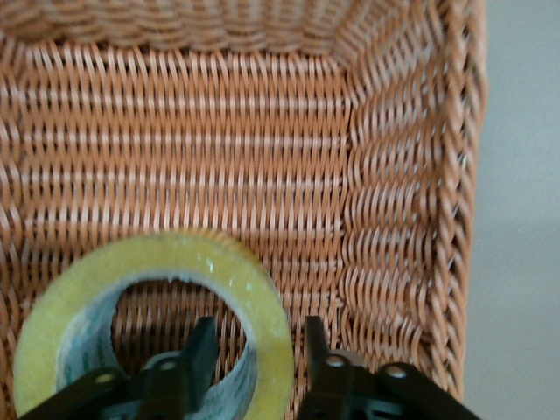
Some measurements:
Is the basket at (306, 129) within a radius of 1.7 inches around the gripper fingertips? Write 1 for yes and 0 for no.
0
In which lateral direction, left or right, does the tape sit relative to the gripper?
Left.
How far does the camera sit from the tape in inches? Roughly is fine.
5 inches.
